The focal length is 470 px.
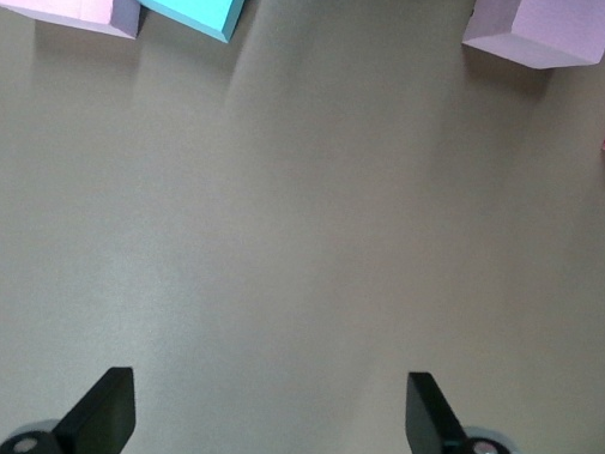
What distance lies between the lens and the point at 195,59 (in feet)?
0.996

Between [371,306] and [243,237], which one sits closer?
[243,237]

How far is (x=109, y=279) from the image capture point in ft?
1.112

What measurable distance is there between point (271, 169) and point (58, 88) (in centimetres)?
15.0

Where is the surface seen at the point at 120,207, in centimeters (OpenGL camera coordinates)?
(-12.8, 1.4, -32.6)

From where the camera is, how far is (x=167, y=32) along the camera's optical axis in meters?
0.298

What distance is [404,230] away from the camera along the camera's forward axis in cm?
34.8

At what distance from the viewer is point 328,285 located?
0.355 m

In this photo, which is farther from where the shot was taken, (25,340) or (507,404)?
(507,404)

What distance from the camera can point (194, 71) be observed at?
30.6 cm

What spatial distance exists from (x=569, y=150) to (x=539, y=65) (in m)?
0.072

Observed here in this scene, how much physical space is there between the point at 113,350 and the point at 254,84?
225 millimetres

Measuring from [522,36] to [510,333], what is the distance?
0.234 metres

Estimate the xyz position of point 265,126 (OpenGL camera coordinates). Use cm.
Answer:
(-2.6, 6.9, -31.9)

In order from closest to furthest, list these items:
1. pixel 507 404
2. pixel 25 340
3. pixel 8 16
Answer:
pixel 8 16
pixel 25 340
pixel 507 404

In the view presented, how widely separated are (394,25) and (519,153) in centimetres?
13.1

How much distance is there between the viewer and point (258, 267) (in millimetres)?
346

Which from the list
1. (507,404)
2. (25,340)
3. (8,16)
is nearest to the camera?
(8,16)

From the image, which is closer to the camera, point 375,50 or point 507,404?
point 375,50

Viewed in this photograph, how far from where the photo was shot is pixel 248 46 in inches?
11.98

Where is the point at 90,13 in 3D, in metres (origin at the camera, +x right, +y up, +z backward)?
(-0.111, 0.111, -0.238)

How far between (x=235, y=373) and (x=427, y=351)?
0.155 m

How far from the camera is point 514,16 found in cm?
25.6
